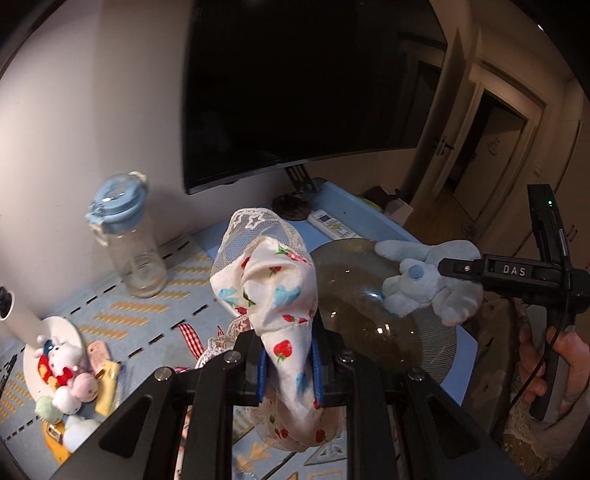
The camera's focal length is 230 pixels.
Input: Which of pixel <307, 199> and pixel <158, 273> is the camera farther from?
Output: Pixel <307, 199>
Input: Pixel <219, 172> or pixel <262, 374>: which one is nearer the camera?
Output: Pixel <262, 374>
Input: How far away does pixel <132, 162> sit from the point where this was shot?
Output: 23.5 centimeters
